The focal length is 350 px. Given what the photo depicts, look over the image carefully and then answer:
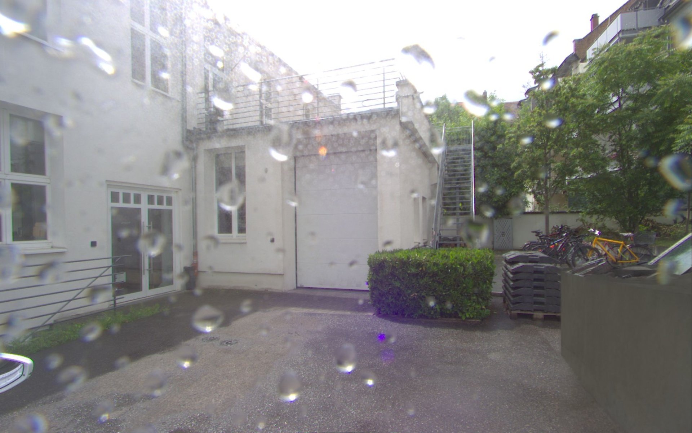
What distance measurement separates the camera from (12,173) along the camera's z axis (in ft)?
20.3

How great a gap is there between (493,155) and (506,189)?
1.74 m

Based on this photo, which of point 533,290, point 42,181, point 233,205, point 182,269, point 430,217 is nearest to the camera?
point 533,290

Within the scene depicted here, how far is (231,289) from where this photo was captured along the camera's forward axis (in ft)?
29.9

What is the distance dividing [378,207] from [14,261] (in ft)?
22.9

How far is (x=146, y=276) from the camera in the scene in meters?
8.47

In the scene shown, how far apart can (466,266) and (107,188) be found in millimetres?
7352

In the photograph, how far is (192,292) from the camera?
9.07 m

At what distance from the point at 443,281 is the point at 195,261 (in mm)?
6878

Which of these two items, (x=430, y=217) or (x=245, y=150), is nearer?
(x=245, y=150)

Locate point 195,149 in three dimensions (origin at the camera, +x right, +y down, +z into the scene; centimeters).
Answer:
(-405, -188, 947)

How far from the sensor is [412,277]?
18.8 feet

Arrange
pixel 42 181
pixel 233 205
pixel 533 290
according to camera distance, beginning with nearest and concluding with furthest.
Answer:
pixel 533 290, pixel 42 181, pixel 233 205

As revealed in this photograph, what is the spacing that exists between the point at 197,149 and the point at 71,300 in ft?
14.9

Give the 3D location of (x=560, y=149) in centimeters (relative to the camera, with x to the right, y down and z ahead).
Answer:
(787, -258, 1299)

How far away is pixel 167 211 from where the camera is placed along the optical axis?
9738 millimetres

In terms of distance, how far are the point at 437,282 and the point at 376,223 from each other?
329 cm

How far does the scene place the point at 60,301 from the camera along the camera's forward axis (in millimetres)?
6564

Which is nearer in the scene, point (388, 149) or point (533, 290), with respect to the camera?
point (533, 290)

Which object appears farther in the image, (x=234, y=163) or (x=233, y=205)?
(x=233, y=205)

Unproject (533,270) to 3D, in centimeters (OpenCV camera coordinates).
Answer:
(286, 70, 541)

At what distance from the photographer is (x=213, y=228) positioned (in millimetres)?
9848

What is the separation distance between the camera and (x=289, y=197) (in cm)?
917
